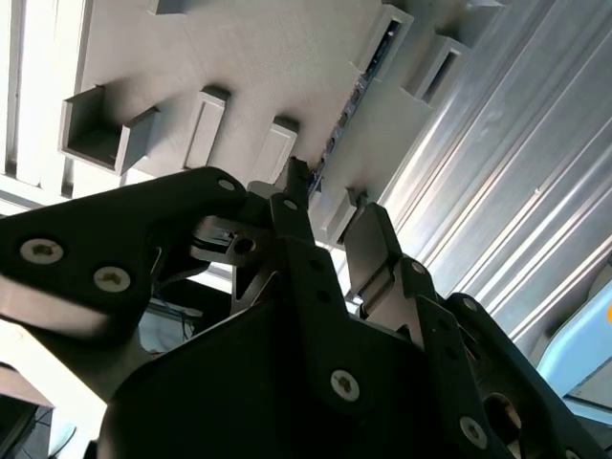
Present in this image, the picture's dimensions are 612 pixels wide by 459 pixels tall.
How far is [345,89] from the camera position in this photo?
232 mm

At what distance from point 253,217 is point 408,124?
0.547ft

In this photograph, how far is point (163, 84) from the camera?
23.2cm

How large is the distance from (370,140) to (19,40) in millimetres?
224

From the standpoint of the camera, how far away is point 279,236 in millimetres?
102

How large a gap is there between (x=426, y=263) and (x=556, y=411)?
21.9 centimetres

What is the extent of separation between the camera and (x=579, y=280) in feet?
1.013

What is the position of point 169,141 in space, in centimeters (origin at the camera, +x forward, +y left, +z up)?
(25.1, 9.0, 5.7)

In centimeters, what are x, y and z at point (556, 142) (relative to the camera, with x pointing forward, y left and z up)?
(25.1, -16.8, 5.7)

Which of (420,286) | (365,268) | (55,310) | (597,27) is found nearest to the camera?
(55,310)

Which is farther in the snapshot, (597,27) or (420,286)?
(597,27)

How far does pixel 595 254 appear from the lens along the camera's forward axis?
0.296m

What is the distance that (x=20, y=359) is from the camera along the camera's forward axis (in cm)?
6.8

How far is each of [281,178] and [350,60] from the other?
0.117m

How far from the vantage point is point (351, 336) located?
7.7 cm

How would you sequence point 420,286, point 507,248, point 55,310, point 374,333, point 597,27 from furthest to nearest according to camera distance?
point 507,248, point 597,27, point 420,286, point 374,333, point 55,310

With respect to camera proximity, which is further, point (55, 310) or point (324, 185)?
point (324, 185)

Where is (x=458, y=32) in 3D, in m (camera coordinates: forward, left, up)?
(0.217, -0.089, 0.112)

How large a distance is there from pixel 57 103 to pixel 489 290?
353mm

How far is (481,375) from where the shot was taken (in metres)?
0.104

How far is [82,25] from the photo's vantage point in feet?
0.716

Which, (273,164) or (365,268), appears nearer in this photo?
(365,268)

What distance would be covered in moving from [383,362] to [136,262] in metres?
0.056
